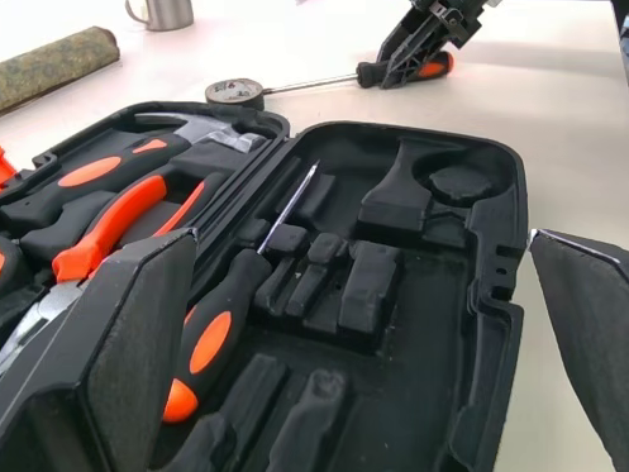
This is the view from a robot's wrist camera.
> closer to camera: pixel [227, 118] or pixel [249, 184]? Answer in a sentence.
The nearer to the camera, of pixel [227, 118] and pixel [249, 184], is pixel [249, 184].
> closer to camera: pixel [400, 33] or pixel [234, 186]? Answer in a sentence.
The nearer to the camera, of pixel [400, 33] and pixel [234, 186], is pixel [234, 186].
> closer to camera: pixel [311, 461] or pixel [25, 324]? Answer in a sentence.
The nearer to the camera, of pixel [311, 461] and pixel [25, 324], is pixel [311, 461].
